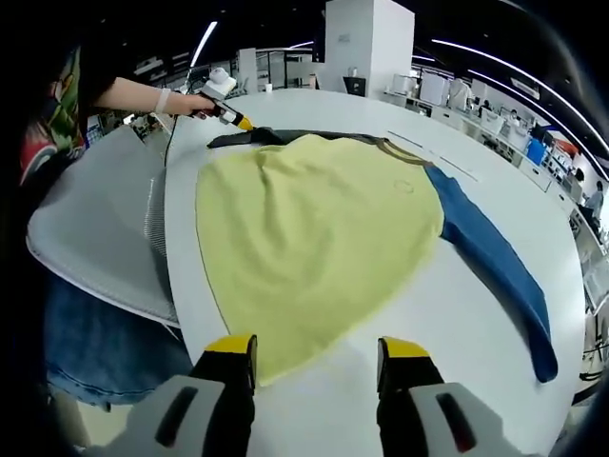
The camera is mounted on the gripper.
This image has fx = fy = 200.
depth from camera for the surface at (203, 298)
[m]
0.163 m.
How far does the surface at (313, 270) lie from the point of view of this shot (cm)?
18.0 cm.
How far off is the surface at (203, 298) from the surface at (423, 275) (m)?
0.212 m.
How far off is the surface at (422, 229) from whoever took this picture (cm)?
21.5 cm.
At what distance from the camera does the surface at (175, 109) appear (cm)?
30.4 cm.
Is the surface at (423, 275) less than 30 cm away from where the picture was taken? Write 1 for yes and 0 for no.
1
